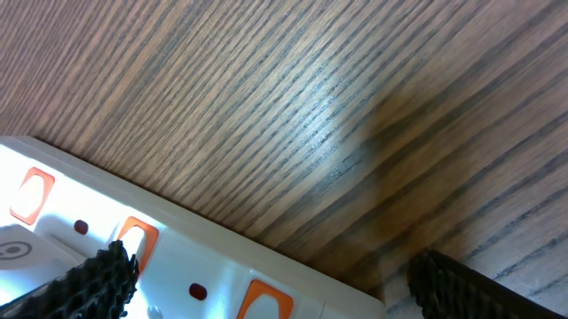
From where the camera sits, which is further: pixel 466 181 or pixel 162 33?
pixel 162 33

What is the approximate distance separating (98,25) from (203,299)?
12.4 centimetres

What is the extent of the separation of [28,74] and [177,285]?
0.432 ft

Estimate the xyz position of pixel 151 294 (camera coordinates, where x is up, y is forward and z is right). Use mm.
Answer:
(-49, 102, -46)

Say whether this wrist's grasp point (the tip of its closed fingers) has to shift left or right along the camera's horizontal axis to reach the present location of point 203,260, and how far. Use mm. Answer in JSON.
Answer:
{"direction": "left", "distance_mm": 27}

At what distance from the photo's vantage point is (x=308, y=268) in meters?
0.108

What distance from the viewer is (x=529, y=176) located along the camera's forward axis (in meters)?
0.087

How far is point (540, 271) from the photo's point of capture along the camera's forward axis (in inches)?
3.50

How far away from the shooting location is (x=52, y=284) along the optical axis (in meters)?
0.067

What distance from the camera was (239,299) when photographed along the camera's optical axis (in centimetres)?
9.5

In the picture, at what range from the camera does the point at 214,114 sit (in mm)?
115

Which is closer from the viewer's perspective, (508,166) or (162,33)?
(508,166)

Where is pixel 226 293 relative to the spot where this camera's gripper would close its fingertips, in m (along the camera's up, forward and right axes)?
(-0.011, 0.001, -0.018)

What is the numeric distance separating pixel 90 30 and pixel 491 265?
18.3 centimetres

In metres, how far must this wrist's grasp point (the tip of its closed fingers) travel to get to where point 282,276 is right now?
0.007

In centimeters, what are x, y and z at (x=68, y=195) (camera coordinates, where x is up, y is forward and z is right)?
(-1.5, 11.5, -8.6)

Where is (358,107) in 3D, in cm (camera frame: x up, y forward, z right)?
(1.7, 9.9, 2.7)

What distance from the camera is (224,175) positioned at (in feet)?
0.383

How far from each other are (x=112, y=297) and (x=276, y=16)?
0.105 metres

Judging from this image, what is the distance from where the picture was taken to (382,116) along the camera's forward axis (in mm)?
97

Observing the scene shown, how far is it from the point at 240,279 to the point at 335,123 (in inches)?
2.46

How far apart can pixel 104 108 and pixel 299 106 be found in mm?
92

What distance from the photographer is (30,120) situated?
146 mm

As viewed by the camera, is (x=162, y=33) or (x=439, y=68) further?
(x=162, y=33)

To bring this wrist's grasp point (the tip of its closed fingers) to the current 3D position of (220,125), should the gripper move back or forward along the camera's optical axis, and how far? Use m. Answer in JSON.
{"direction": "forward", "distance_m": 0.020}
